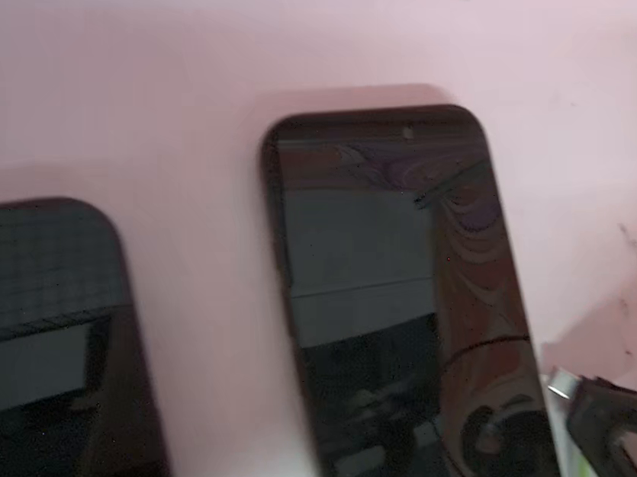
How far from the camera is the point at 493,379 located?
14.5 centimetres

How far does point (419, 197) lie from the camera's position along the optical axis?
0.147m

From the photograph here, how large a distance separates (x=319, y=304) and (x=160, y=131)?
0.057m

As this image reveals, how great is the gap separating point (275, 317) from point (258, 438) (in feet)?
0.092

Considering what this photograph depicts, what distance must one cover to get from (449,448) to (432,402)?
0.013m

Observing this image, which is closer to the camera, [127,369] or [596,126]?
[127,369]

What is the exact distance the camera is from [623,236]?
179mm

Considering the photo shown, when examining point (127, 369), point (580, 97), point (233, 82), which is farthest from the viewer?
point (580, 97)

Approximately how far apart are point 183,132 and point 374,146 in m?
0.050

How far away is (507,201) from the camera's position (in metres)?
0.166

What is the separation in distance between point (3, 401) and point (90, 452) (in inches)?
0.73

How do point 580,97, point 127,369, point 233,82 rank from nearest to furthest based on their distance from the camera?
point 127,369
point 233,82
point 580,97

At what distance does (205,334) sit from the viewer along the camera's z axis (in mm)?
134

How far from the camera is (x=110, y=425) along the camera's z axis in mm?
119

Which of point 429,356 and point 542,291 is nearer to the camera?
point 429,356

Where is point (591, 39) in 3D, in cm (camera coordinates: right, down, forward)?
(11.3, -7.8, 19.3)

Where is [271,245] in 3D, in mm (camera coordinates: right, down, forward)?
(-11, 2, 142)

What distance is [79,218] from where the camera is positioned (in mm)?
123

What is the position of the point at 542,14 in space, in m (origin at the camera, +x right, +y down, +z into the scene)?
(0.088, -0.083, 0.187)

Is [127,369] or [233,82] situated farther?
[233,82]

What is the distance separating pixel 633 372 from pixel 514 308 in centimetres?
6.4

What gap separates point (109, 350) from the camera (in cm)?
12.1

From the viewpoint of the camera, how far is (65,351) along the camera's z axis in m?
0.119
